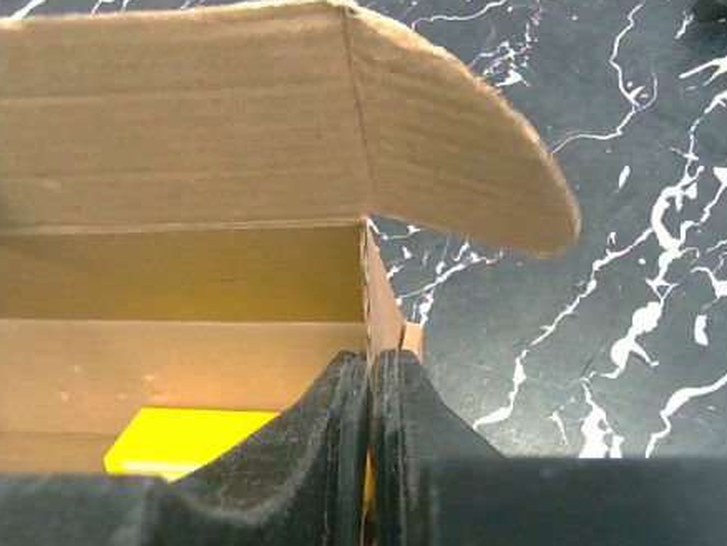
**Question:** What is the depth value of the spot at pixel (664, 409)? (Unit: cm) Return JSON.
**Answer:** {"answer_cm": 22.0}

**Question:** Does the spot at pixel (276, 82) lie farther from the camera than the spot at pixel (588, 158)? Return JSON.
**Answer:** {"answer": false}

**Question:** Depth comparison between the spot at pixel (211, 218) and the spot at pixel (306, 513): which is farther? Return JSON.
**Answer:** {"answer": "spot at pixel (211, 218)"}

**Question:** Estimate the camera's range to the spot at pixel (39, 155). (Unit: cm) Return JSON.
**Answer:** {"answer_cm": 11.8}

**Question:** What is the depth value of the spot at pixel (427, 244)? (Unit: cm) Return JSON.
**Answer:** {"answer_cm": 26.2}

